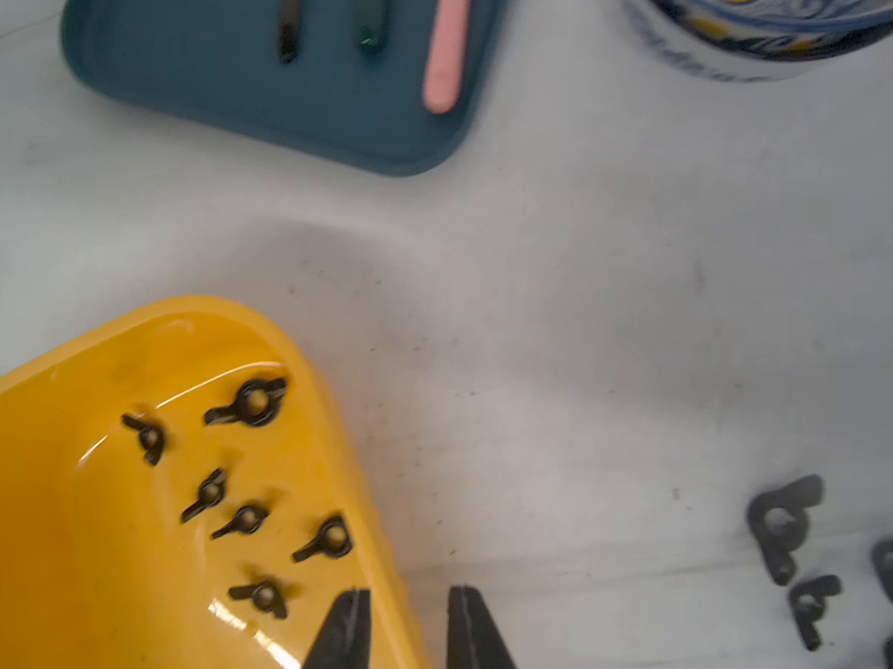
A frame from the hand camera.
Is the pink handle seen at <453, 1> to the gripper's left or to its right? Should be right.
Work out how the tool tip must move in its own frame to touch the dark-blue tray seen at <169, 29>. The hand-frame displacement from the fingertips to the dark-blue tray seen at <169, 29> is 13.3 centimetres to the left, 10.6 centimetres up and 24.1 centimetres forward.
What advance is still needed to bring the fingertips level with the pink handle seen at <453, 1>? It's 20.7 centimetres.
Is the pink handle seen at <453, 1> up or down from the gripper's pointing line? To aim directly at the pink handle seen at <453, 1>, the end effector must shift, in its own frame, up.
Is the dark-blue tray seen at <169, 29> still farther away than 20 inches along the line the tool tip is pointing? no
